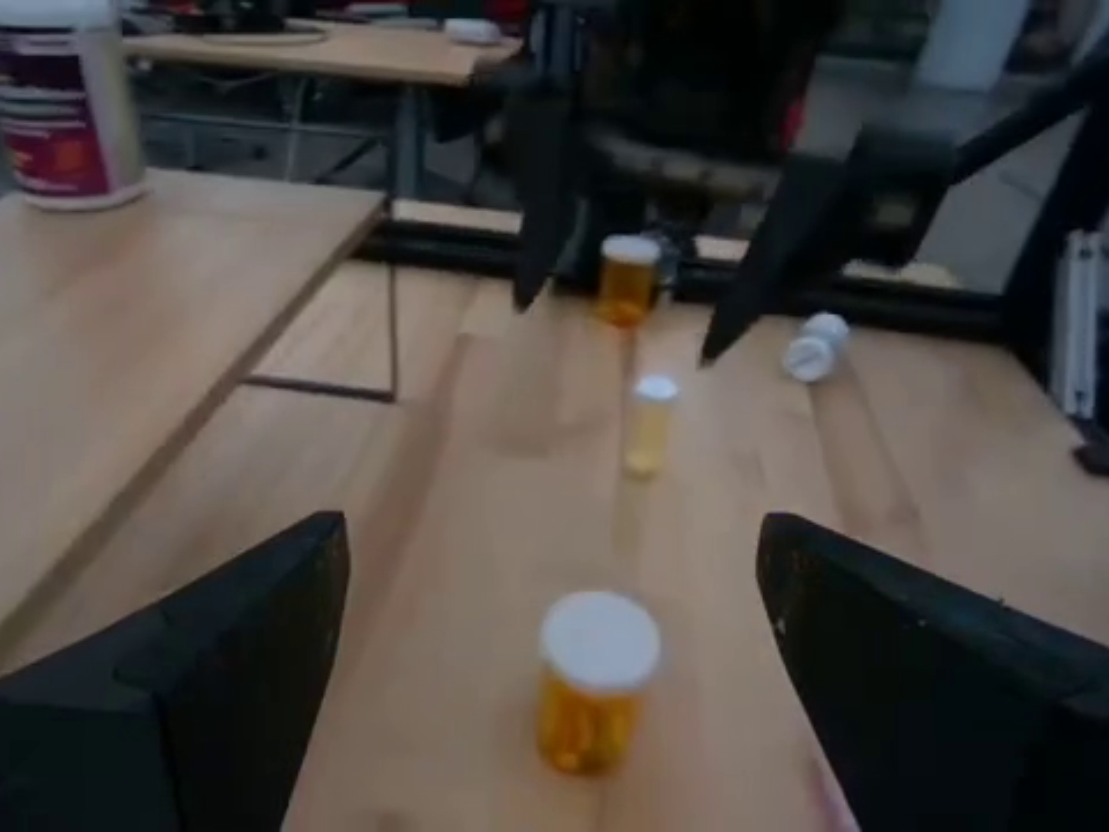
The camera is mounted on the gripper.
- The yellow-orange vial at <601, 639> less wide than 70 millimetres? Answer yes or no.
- Yes
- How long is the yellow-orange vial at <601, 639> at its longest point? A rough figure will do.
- About 77 millimetres
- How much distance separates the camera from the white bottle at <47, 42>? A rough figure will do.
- About 346 millimetres
